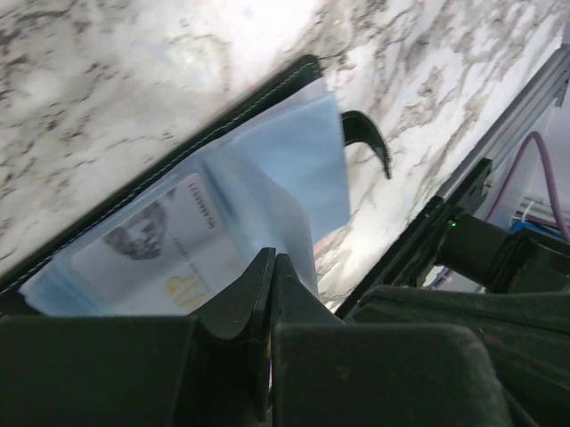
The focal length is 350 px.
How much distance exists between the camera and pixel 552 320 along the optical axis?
92 mm

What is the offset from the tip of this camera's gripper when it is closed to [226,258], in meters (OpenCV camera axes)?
(-0.022, 0.000, 0.015)

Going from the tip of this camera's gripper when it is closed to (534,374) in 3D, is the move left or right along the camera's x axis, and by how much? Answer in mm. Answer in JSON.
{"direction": "right", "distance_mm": 69}

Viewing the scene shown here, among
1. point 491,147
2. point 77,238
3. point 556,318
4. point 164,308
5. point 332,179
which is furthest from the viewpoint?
point 491,147

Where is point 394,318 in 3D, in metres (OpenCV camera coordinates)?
(0.033, 0.031, 0.107)

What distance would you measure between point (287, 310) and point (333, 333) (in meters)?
0.05

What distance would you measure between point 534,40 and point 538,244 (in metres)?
0.21

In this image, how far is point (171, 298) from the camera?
0.15 m

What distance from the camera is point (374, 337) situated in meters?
0.03

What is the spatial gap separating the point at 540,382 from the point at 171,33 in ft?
0.49

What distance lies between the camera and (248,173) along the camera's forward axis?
14.8cm

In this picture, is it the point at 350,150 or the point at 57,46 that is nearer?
the point at 57,46

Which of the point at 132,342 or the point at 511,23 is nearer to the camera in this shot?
the point at 132,342

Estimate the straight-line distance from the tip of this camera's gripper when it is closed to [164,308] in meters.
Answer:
0.05

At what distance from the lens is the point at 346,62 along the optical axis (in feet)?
0.59

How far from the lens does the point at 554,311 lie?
3.70 inches

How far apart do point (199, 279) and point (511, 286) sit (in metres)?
0.29

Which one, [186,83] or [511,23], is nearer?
[186,83]

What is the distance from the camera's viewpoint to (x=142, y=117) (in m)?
0.12

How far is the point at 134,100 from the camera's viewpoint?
0.12m

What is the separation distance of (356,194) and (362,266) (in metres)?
0.08

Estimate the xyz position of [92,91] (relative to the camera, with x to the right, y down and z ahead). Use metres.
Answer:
(-0.061, -0.039, 0.107)

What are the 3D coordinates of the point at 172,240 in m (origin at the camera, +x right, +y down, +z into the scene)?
(-0.046, 0.009, 0.138)

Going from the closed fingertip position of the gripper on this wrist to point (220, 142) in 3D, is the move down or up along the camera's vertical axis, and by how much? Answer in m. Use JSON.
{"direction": "up", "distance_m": 0.049}

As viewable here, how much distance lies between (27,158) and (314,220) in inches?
5.18

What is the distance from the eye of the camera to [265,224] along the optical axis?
15.7cm

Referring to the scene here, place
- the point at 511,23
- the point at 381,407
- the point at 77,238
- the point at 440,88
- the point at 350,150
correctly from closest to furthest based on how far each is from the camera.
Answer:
1. the point at 381,407
2. the point at 77,238
3. the point at 350,150
4. the point at 440,88
5. the point at 511,23
